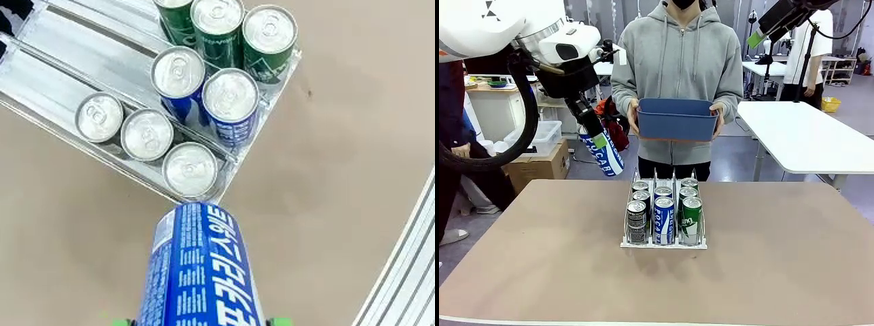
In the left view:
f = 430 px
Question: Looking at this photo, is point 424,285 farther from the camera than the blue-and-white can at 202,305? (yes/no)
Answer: Yes

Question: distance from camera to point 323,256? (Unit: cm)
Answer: 49.5

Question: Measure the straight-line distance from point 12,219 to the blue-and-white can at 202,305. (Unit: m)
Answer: 0.492

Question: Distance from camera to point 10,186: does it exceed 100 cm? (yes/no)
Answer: No

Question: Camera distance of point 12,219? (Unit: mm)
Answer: 529

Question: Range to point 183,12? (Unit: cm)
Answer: 41.0

